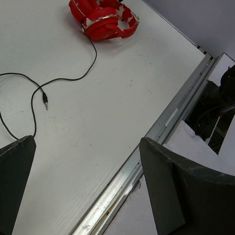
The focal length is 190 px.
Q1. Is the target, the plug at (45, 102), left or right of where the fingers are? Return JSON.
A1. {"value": "left"}

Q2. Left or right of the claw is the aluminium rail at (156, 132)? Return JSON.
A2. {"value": "right"}

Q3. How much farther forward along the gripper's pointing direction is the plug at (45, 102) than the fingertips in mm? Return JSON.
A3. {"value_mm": 173}

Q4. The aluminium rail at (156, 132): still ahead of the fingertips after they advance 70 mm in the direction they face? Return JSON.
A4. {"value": true}

